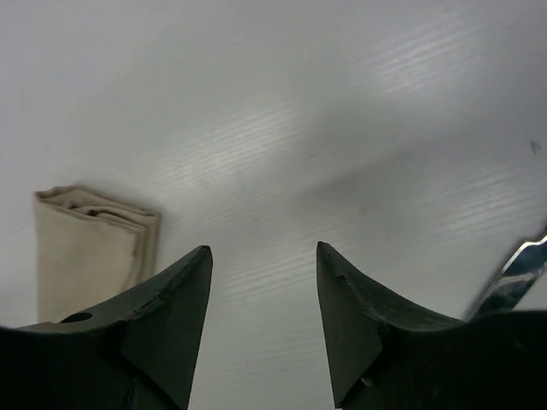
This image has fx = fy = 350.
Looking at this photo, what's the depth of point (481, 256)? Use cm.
approximately 19.9cm

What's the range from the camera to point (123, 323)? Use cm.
approximately 6.8cm

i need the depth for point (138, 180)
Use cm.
approximately 25.2cm

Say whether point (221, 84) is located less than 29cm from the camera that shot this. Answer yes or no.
yes

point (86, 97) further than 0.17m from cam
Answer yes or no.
yes

